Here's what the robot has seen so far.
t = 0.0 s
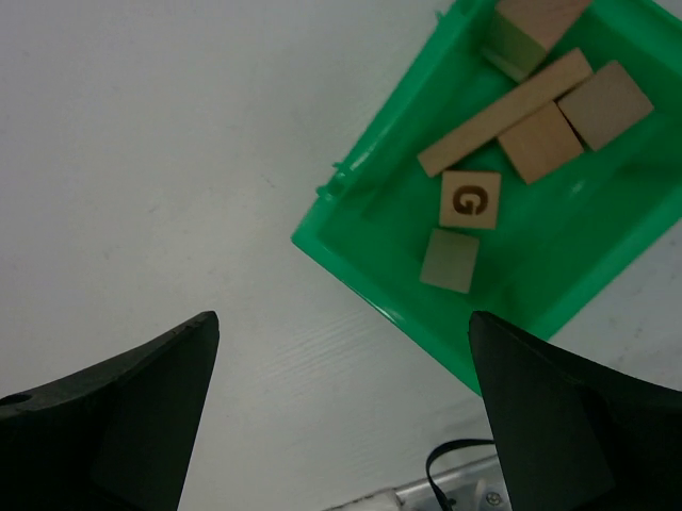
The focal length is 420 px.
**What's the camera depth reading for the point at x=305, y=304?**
293 mm

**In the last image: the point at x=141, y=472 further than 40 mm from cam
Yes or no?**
yes

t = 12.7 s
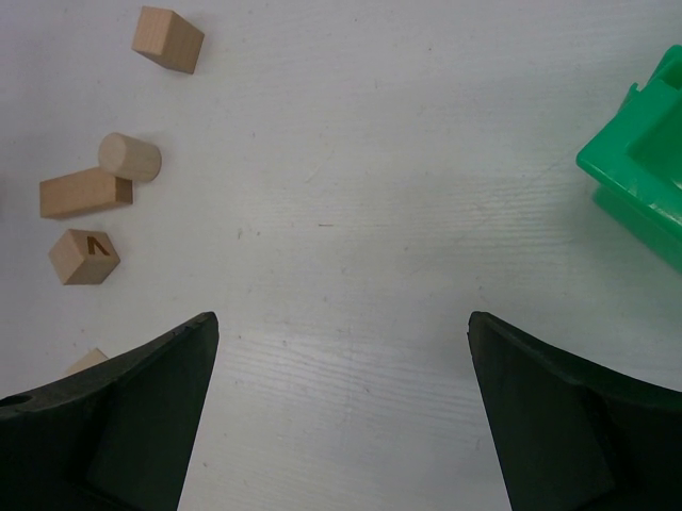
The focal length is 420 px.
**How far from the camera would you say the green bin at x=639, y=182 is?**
124 mm

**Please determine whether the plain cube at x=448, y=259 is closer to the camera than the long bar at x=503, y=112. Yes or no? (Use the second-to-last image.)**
no

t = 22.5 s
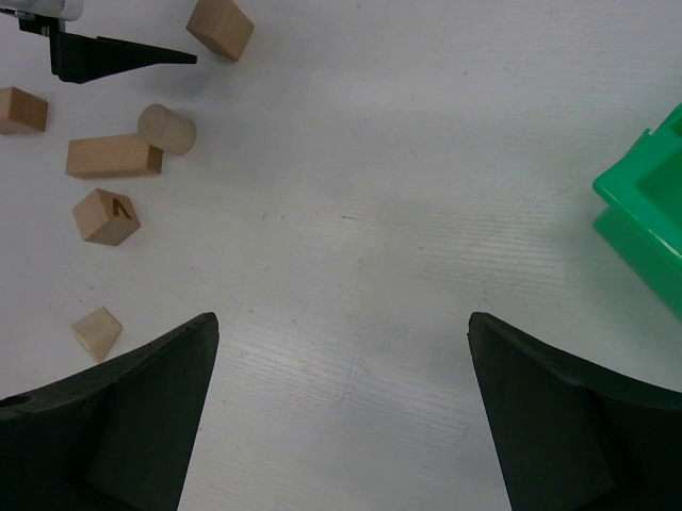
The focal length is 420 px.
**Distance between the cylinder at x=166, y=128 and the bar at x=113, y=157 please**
65 mm

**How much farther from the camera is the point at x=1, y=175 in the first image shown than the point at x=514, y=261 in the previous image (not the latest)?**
132 mm

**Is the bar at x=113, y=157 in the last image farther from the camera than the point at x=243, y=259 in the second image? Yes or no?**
yes

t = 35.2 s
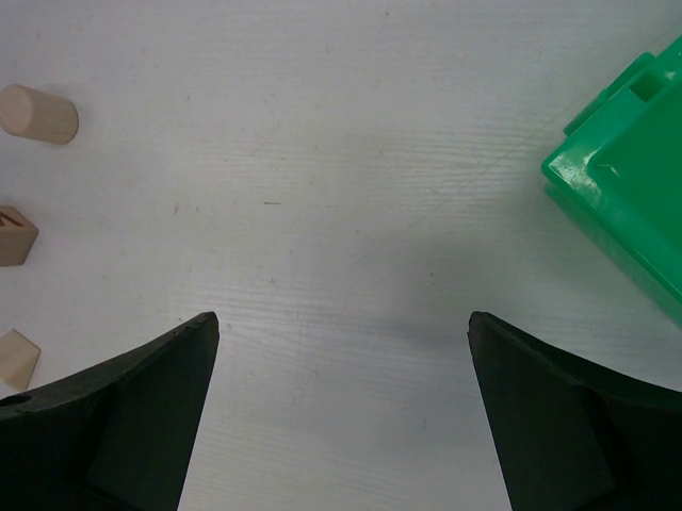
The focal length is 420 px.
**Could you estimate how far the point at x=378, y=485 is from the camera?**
229 mm

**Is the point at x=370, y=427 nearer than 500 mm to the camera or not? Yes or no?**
yes

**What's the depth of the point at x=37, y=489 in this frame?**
63 mm

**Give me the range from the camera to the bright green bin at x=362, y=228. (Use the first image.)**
260 mm

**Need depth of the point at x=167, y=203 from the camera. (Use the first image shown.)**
303 mm

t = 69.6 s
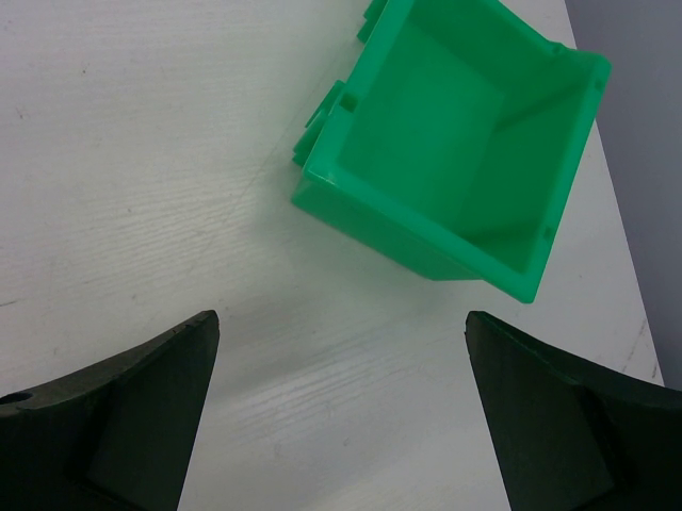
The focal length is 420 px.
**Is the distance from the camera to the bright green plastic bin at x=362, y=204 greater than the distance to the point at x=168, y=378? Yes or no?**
yes

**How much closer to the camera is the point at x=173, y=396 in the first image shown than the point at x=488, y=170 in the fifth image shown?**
144 mm

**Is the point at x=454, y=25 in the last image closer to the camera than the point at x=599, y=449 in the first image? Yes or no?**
no

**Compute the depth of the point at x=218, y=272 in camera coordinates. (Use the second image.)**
283 mm

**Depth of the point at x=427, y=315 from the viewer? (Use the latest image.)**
253 mm

